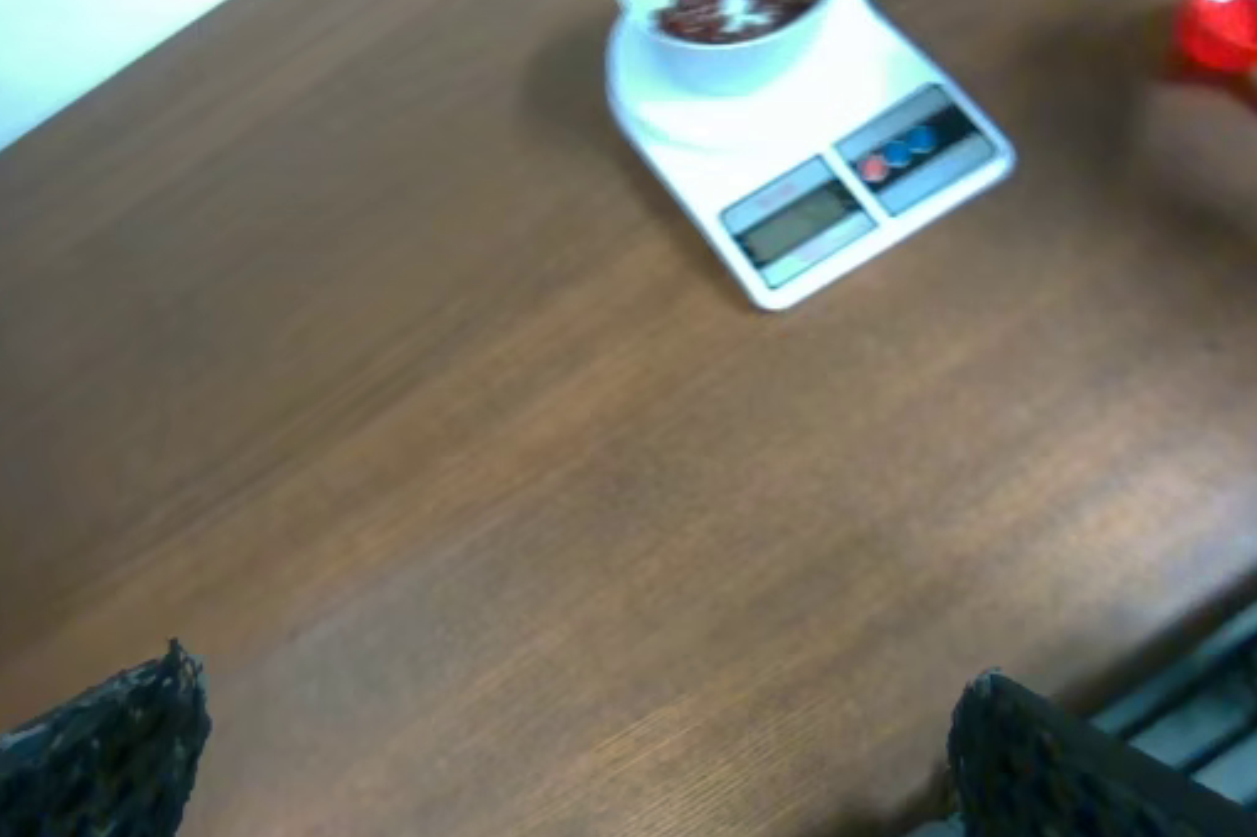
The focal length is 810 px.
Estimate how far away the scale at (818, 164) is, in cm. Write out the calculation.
Physical size ≈ 15.6 cm
Opposite edges: (675, 196), (892, 28)
Apparent size = √((892 - 675)² + (196 - 28)²) = 274 px
Distance = focal length × physical size / apparent size = 810 × 15.6 / 274 = 46.1 cm
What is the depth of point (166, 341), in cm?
52.1
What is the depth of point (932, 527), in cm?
36.9
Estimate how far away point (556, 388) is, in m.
0.440
